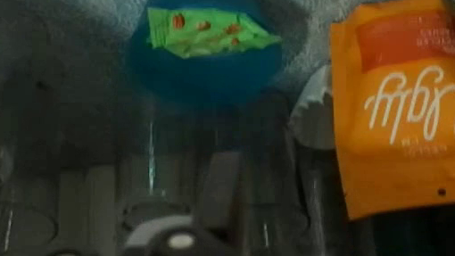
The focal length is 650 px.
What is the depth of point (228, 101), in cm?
54.9
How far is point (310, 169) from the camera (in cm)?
65.1
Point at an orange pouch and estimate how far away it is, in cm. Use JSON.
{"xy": [434, 151], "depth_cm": 47.4}
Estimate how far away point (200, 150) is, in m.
0.58
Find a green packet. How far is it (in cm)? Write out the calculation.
Location: (192, 32)
Edges: (149, 32), (274, 34)
Size in pixels = √((274 − 149)² + (34 − 32)²) = 125 px
True size ≈ 9.2 cm
Distance = focal length × true size ÷ size in pixels = 650 × 9.2 ÷ 125 = 47.8 cm
